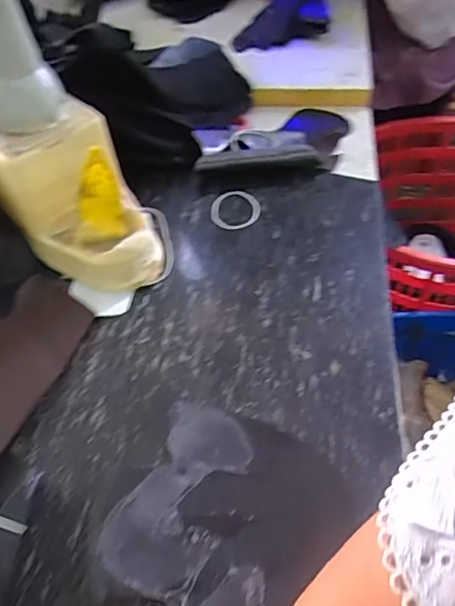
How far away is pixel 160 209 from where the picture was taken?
1.779ft

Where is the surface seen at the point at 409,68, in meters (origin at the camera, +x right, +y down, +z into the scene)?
(0.377, -0.481, 1.057)

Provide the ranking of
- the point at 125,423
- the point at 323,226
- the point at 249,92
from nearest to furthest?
the point at 125,423
the point at 323,226
the point at 249,92

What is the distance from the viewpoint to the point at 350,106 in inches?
27.76

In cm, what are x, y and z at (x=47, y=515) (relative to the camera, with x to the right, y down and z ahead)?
(-12.8, 15.0, 33.2)

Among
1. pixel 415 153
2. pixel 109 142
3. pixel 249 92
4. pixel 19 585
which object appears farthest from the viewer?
pixel 415 153

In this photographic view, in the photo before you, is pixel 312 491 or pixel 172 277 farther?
pixel 172 277

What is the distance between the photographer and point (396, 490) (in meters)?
0.219

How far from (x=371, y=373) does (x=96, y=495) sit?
9.19 inches

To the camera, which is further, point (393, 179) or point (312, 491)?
point (393, 179)

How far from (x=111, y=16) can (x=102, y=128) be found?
1.854 feet

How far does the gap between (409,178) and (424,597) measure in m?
1.104

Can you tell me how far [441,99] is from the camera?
1142 mm

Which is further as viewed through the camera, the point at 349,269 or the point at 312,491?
the point at 349,269

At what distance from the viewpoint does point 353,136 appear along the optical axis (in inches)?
25.83

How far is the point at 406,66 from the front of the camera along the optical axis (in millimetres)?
1052

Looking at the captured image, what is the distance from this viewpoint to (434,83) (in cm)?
110.2

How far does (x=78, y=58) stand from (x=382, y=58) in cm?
69.4

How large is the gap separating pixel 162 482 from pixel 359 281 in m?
0.255

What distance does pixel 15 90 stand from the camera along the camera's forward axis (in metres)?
0.418

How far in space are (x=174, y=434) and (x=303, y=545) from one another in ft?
0.398

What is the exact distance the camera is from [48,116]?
0.434 metres

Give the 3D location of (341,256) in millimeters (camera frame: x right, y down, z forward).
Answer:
(111, -45, 487)
